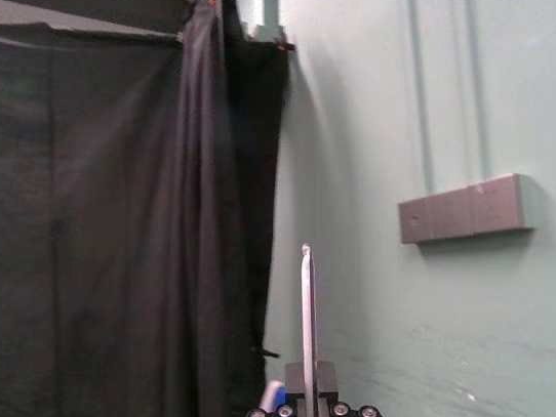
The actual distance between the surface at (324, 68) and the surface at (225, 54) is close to 29 cm.
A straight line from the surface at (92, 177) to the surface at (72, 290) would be 32 cm long.
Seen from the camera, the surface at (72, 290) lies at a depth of 111 cm.
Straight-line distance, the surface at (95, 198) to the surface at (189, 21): 60 cm.
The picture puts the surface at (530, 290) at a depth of 62 cm.
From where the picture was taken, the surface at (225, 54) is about 117 cm away.
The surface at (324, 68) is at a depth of 121 cm.
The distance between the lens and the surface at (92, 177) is 118 cm.
